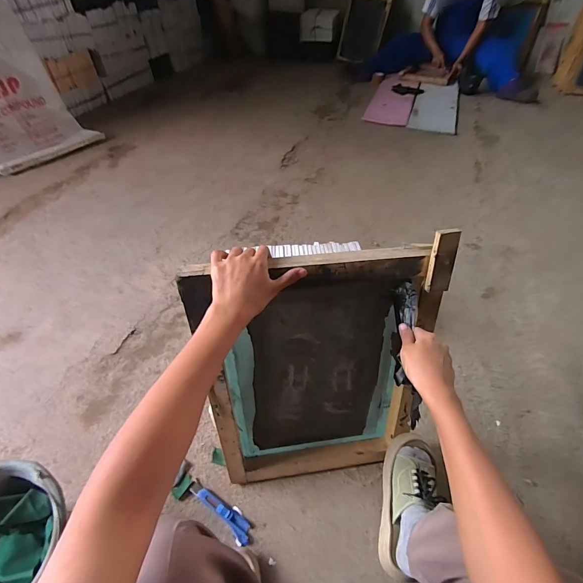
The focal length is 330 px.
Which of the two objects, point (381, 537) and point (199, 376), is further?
point (381, 537)

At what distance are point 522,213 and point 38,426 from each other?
178.2cm

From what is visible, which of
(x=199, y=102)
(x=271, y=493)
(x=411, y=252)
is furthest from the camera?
(x=199, y=102)

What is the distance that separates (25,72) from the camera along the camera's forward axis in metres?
1.73

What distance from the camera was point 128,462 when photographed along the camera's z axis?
0.24 meters

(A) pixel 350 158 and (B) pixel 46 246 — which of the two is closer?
(B) pixel 46 246

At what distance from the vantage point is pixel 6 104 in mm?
1701

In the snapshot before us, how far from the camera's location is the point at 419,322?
0.51 meters

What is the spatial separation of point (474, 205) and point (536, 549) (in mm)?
1399

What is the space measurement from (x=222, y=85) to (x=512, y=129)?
193.4 cm

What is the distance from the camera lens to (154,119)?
2.05m

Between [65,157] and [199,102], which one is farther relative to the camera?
[199,102]

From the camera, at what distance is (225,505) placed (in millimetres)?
616

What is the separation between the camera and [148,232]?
128.4cm

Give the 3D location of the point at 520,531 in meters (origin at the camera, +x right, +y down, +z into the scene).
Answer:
(0.190, 0.199, 0.254)

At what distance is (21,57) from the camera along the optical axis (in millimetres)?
1713

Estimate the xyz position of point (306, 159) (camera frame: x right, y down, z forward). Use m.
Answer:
(0.076, -0.652, 1.717)

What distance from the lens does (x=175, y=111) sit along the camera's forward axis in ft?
7.00

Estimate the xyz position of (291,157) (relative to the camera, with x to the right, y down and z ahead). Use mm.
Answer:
(-2, -668, 1733)

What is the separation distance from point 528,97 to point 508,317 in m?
2.01

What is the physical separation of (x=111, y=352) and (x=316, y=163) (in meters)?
1.28

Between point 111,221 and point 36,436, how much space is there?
2.882ft

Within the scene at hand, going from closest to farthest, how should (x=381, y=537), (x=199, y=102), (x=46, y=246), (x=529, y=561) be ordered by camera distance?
(x=529, y=561), (x=381, y=537), (x=46, y=246), (x=199, y=102)
